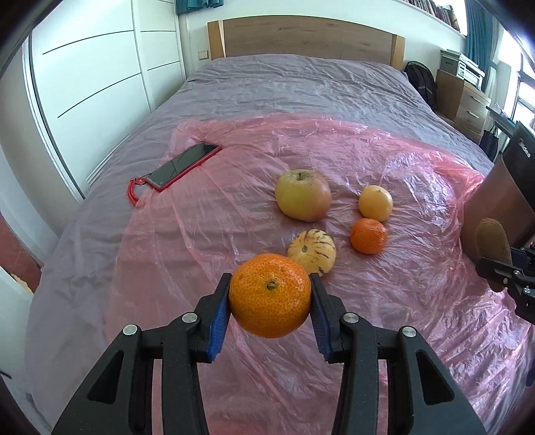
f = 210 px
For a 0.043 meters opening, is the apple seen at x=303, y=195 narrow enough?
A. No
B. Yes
A.
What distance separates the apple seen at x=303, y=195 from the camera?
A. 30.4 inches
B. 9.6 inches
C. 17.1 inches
B.
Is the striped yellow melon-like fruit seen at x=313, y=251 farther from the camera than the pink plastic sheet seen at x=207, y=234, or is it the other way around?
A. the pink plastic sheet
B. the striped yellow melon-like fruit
A.
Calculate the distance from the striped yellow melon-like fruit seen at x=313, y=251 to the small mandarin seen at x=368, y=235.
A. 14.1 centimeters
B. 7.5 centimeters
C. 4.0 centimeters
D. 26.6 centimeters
B.
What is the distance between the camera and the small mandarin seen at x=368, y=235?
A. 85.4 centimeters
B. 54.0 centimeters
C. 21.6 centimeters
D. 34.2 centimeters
C.
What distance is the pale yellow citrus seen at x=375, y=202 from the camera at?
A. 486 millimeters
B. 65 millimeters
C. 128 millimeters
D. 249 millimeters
D.
